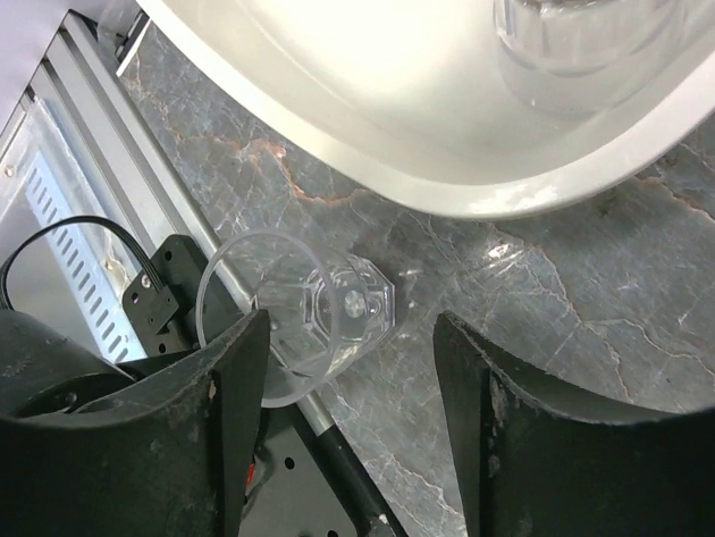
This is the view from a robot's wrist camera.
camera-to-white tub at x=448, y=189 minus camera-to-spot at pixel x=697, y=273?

-0.040 m

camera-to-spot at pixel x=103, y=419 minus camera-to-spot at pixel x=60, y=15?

-0.269 m

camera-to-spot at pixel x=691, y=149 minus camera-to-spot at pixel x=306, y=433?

-0.066 m

